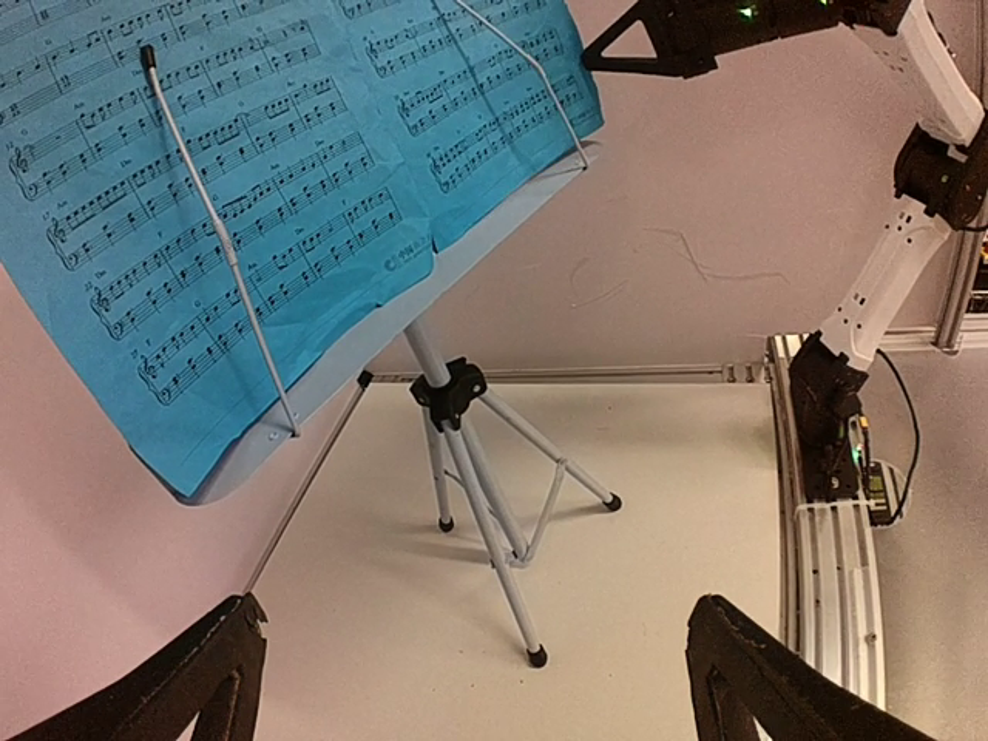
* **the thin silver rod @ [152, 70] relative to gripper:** left 146mm; up 129mm; forward 153mm
